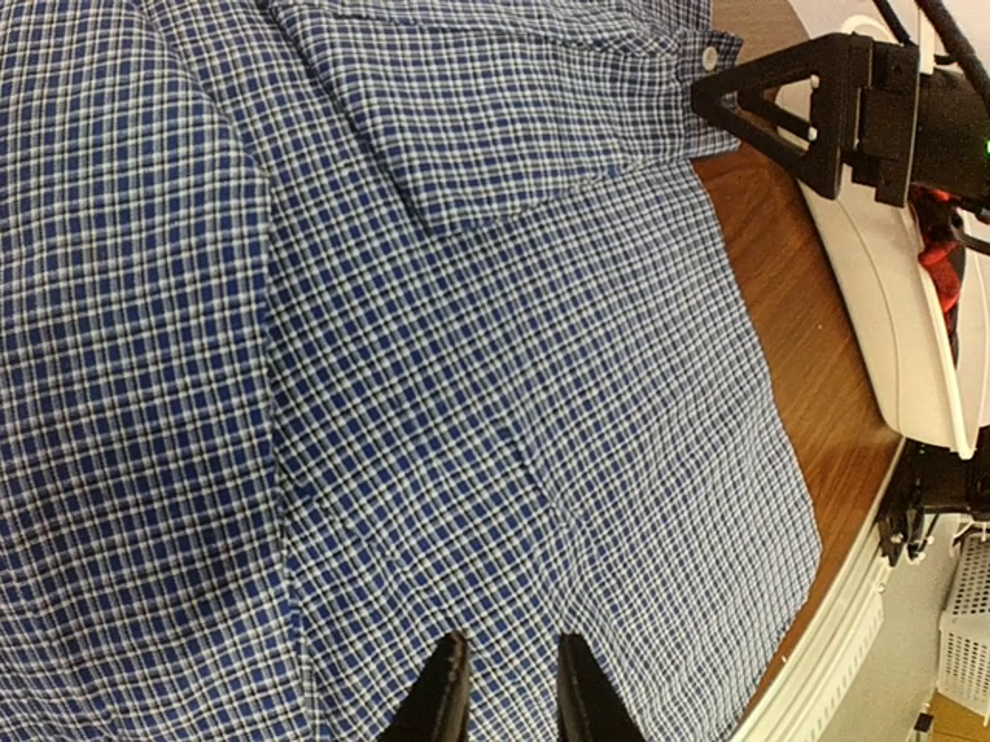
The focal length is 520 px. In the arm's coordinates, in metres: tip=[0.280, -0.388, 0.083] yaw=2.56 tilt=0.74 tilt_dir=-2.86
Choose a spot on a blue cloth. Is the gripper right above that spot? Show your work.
Blue cloth: at (382, 362)
Where the gripper would land: (399, 577)
Offset right in the image ≈ -0.006 m
Offset up in the image ≈ 0.067 m
Image right, in the arm's axes = (cos(yaw), sin(yaw)) = (cos(2.56), sin(2.56)) = (-0.836, 0.549)
Image up, in the arm's axes = (-sin(yaw), cos(yaw)) = (-0.549, -0.836)
Move = offset right × image right + offset up × image up = -0.006 × (-0.836, 0.549) + 0.067 × (-0.549, -0.836) = (-0.032, -0.059) m
New position = tip + move = (0.280, -0.388) + (-0.032, -0.059) = (0.248, -0.447) m
Length of the move = √((-0.032)² + (-0.059)²) = 0.067 m
Lined up (within 0.02 m)? 0.067 ≥ 0.02, so no
